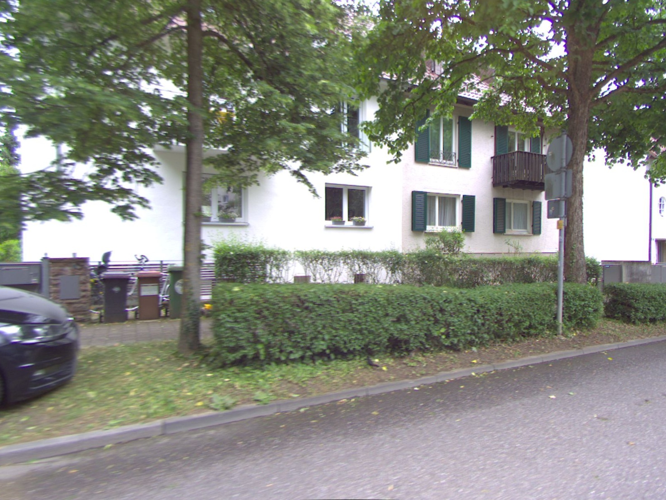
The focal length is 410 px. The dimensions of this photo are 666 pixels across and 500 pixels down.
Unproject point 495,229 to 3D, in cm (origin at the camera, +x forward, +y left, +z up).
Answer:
(1631, -660, 78)

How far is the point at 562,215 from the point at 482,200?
9.52m

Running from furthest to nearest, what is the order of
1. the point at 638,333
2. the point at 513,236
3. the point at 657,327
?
1. the point at 513,236
2. the point at 657,327
3. the point at 638,333

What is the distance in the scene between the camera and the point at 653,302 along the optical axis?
7945mm

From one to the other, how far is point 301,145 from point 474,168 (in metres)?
12.6

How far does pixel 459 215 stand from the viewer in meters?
15.4

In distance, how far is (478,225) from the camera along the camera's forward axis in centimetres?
1588

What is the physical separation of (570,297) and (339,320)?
4487mm

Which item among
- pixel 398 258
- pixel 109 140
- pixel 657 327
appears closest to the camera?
pixel 109 140

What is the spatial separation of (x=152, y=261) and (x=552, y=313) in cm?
869

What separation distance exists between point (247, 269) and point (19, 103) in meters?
5.58

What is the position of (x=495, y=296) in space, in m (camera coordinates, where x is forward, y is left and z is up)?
(6.07, -2.45, -0.67)

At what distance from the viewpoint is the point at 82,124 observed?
3.56m

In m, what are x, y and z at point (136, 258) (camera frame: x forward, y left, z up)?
(10.06, 4.68, -0.19)

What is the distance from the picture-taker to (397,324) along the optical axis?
537 cm

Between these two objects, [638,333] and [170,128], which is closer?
[170,128]

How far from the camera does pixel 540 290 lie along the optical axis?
6.61 metres

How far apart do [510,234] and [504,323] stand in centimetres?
1165

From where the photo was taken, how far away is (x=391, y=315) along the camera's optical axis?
539cm

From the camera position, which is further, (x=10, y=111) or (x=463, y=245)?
(x=463, y=245)

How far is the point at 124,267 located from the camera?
372 inches

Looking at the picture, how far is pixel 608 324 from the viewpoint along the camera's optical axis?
7.50 m

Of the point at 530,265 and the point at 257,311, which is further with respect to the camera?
the point at 530,265
